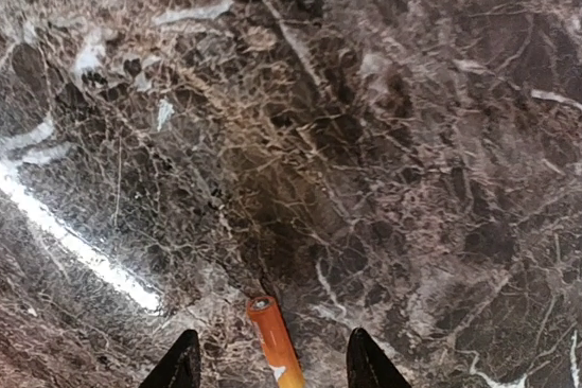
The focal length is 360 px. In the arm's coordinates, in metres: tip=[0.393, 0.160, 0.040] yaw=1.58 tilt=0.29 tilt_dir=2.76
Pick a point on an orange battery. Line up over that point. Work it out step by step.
Orange battery: at (264, 314)
Going straight down, the gripper lands at: (266, 310)
Error right in the image ≈ -0.001 m
Error up in the image ≈ -0.001 m
Image right, in the arm's axes = (cos(yaw), sin(yaw)) = (cos(1.58), sin(1.58)) = (-0.009, 1.000)
Image up, in the arm's axes = (-sin(yaw), cos(yaw)) = (-1.000, -0.009)
Move = error right * image right + error up * image up = -0.001 * (-0.009, 1.000) + (-0.001) * (-1.000, -0.009) = (0.001, -0.001) m
New position = tip + move = (0.393, 0.160) + (0.001, -0.001) = (0.394, 0.159) m
Distance to move = sqrt(0.001^2 + (-0.001)^2) = 0.001 m
Already lined up (within 0.02 m)? 0.001 < 0.02, so yes
